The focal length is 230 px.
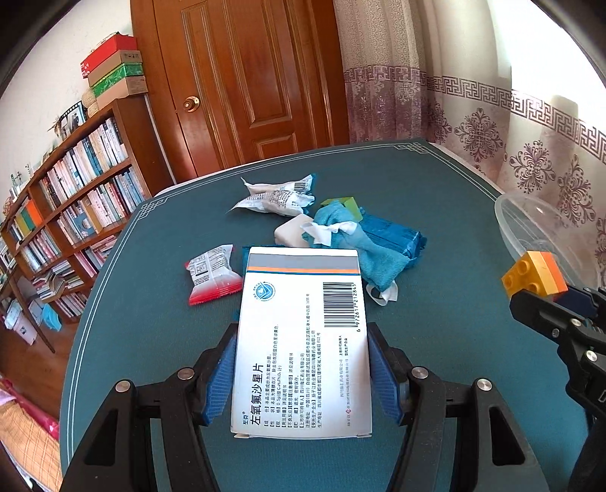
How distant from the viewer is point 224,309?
0.766 feet

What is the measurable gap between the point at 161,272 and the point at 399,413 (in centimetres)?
33.1

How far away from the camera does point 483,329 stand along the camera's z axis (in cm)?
17.0

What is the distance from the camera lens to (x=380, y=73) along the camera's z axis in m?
0.427

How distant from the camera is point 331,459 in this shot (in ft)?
0.414

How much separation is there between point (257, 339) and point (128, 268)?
0.346 m

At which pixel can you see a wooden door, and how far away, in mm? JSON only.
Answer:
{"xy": [245, 83], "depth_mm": 708}

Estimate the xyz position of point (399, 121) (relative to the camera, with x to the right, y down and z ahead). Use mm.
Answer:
(255, -392, 506)

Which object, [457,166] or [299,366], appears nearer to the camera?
[299,366]

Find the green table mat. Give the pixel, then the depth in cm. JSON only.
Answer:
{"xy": [436, 196], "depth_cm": 32.1}

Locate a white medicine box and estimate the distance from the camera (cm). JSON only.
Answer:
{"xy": [303, 337], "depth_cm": 10.6}

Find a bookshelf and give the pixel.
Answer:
[75,212]

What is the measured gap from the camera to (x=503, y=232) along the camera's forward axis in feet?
0.672

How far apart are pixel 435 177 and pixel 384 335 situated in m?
0.335

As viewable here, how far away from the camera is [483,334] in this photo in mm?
167

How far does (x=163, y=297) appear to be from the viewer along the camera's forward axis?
0.257 metres

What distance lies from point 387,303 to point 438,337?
0.060m

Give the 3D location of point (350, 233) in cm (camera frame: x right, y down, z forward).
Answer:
(4.3, -3.0, 21.3)

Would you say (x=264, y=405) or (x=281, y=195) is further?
(x=281, y=195)

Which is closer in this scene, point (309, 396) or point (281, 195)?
point (309, 396)

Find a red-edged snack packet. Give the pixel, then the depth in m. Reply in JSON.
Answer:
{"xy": [214, 278], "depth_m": 0.235}

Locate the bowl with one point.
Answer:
(538, 223)

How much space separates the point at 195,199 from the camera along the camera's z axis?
1.389 feet
